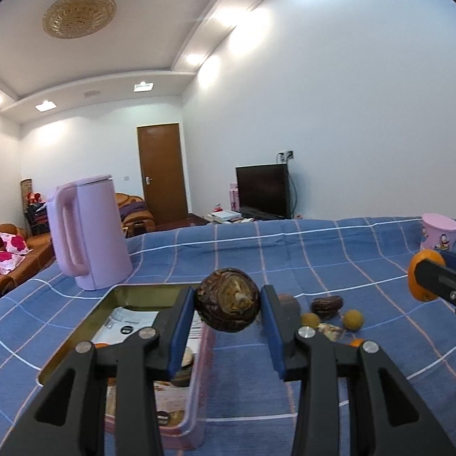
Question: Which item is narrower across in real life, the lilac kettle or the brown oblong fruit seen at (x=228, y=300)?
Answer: the brown oblong fruit

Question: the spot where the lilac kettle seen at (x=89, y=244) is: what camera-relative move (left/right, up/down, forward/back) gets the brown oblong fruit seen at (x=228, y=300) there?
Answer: left by 253 millimeters, then up by 18 millimeters, then forward by 235 millimeters

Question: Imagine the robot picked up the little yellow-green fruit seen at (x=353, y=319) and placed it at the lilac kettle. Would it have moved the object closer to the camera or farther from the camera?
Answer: farther

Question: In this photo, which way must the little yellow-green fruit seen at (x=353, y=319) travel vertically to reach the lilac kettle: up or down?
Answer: up

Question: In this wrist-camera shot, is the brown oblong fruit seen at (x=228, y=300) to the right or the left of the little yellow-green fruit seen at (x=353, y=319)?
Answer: left

